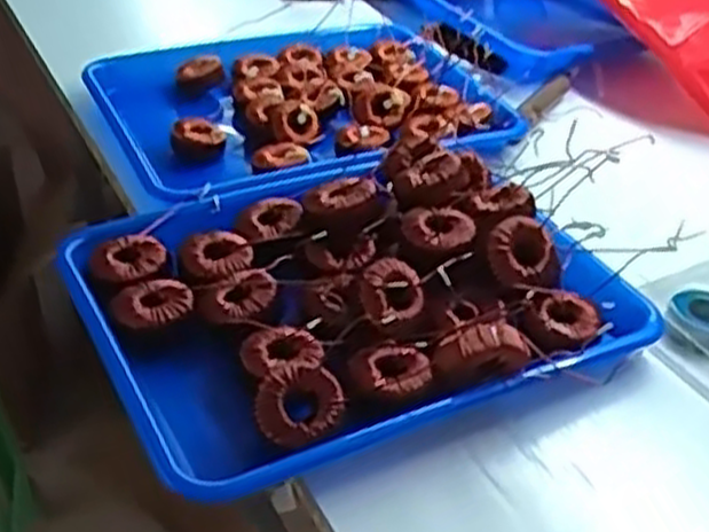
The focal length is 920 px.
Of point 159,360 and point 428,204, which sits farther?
point 428,204

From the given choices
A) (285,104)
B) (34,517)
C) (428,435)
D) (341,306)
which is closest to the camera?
(428,435)

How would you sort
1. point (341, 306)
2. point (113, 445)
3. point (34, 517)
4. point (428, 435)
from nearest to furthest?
point (428, 435), point (341, 306), point (34, 517), point (113, 445)

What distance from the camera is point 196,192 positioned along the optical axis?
0.663 m

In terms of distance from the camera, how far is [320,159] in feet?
2.348

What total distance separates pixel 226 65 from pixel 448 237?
0.356m

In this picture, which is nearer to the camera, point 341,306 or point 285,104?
point 341,306

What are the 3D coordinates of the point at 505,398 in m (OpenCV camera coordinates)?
(0.087, 0.076, 0.528)

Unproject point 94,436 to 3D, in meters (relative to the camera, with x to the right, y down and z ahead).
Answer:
(-0.436, 0.285, 1.519)

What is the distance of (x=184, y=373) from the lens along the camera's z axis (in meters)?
0.549

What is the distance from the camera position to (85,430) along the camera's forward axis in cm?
151.2

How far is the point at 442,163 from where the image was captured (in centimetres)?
62.9

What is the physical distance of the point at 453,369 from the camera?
0.524m

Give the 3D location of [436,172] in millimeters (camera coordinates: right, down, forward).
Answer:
(56, -63, 626)

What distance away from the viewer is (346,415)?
1.612 ft

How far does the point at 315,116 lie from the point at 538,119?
19.7 centimetres

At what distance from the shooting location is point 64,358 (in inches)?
56.88

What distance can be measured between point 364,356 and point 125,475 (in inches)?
43.66

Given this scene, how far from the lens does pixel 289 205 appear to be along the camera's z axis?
64.7 cm

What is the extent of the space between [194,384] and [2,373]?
3.350 ft

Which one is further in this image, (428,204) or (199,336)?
(428,204)

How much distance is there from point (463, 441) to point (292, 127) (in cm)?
33.2

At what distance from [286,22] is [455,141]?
0.287 meters
